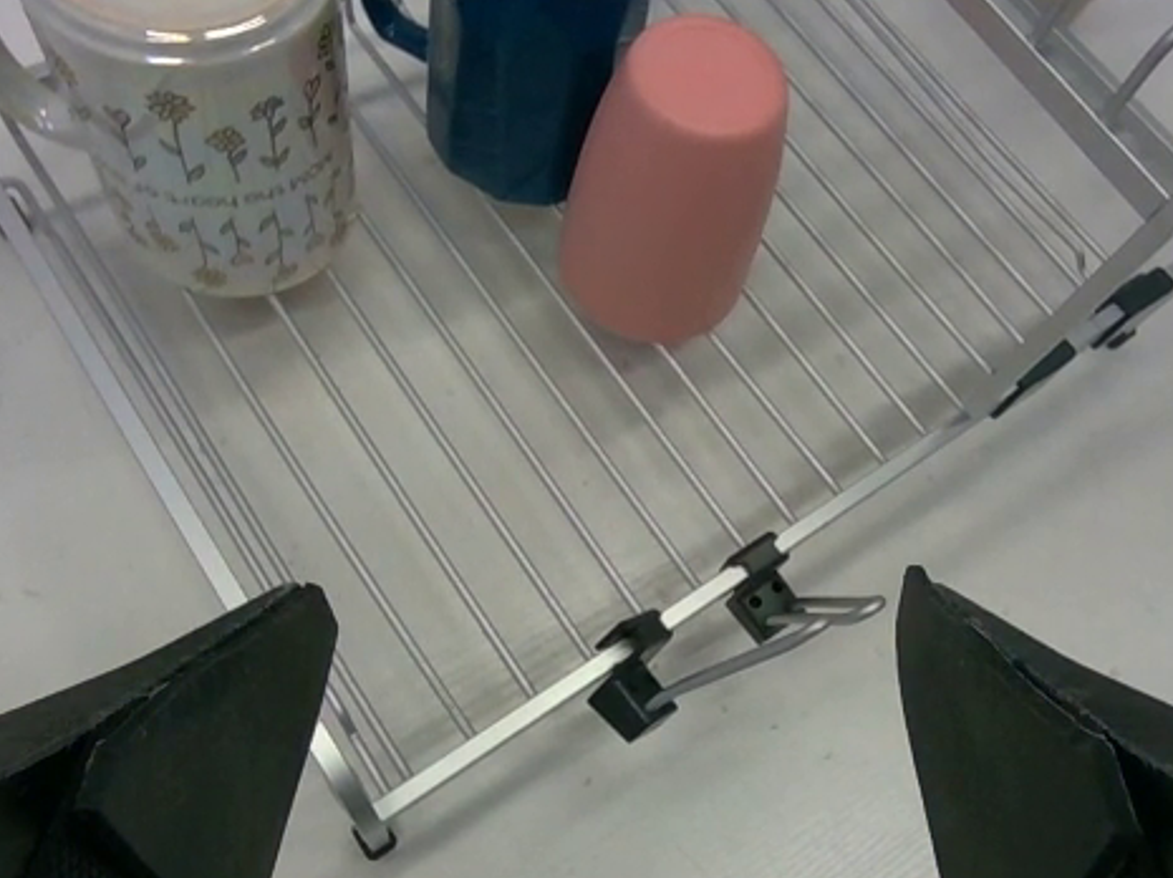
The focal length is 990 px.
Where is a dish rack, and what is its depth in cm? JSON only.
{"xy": [515, 493], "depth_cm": 40.1}
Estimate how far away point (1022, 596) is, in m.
0.43
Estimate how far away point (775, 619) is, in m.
0.34
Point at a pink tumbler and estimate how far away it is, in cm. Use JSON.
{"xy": [677, 170], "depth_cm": 31.0}
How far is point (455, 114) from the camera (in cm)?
37.3
